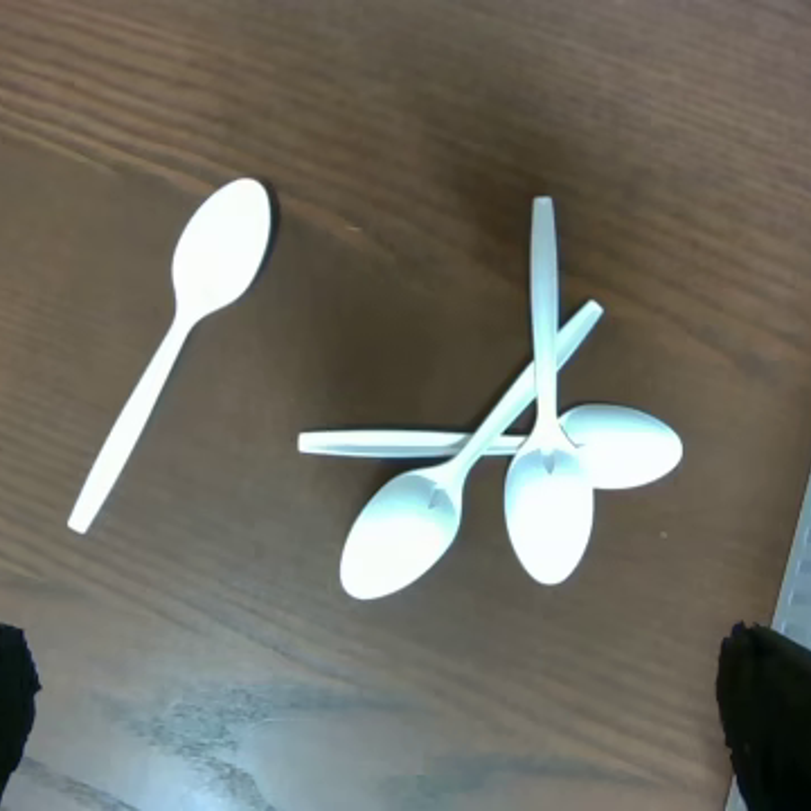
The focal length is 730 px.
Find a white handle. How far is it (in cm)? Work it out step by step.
Position in the image: (134, 415)
Edge pixels: (76, 529), (181, 320)
Apparent span = sqrt((181 - 76)^2 + (529 - 320)^2) = 234 px
Real span: about 10.1 cm
Distance = focal length * real span / apparent span = 730 * 10.1 / 234 = 31.5 cm
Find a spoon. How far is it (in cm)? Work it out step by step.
Position in the image: (219, 251)
Edge pixels: (79, 533), (255, 181)
Apparent span = sqrt((255 - 79)^2 + (533 - 181)^2) = 394 px
Real span: about 17.1 cm
Distance = focal length * real span / apparent span = 730 * 17.1 / 394 = 31.7 cm
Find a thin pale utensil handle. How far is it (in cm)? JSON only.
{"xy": [580, 325], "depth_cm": 33.0}
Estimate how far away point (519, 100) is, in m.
0.355
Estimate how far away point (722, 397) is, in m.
0.330
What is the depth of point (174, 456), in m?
0.316
